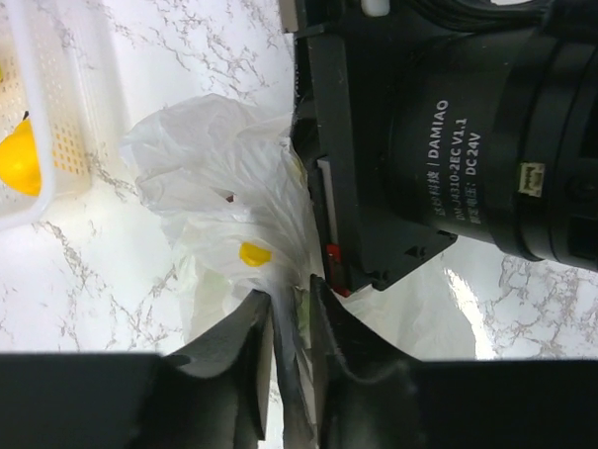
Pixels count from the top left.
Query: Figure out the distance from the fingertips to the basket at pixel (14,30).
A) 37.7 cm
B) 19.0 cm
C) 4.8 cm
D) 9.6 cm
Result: A
